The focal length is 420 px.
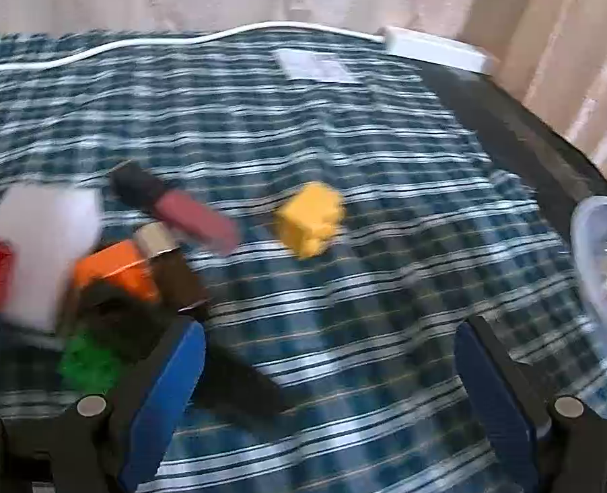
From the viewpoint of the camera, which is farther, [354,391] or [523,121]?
[523,121]

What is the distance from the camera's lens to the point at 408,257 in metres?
0.25

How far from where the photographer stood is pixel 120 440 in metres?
0.07

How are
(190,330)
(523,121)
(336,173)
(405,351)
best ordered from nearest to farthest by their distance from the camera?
(190,330) < (405,351) < (336,173) < (523,121)

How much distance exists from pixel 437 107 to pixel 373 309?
28.2 centimetres

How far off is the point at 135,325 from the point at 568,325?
26.3cm

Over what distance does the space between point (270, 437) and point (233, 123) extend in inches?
9.38

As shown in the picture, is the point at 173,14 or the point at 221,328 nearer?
the point at 221,328

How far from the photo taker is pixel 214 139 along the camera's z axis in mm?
299

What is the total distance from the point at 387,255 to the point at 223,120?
171mm

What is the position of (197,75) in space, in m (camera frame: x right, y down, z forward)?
(-0.103, -0.160, 0.360)

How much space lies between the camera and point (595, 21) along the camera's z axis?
437 mm

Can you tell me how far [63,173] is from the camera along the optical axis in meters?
0.24

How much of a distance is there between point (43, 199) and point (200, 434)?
14.6cm

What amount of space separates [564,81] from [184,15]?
57.2 cm

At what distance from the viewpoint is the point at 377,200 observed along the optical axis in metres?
0.29

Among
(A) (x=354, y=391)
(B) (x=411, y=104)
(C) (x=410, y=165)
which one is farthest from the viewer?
(B) (x=411, y=104)

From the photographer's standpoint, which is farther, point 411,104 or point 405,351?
point 411,104

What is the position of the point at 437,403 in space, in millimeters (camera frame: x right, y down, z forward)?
(67, 81, 191)

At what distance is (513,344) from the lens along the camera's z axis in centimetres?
22.3

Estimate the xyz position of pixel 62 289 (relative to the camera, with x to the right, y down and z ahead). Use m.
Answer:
(-0.110, 0.021, 0.165)

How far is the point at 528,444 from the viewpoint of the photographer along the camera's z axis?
0.210 feet

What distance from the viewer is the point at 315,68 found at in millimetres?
415
